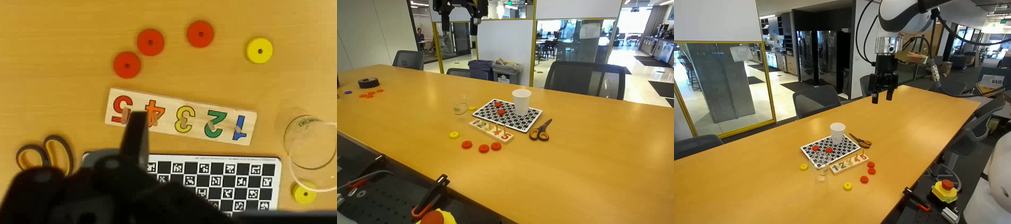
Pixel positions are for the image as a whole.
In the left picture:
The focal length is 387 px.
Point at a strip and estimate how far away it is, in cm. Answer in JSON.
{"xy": [168, 118], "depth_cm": 55.3}
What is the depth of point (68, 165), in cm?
56.6
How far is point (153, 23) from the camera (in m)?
0.531
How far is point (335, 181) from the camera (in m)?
0.617
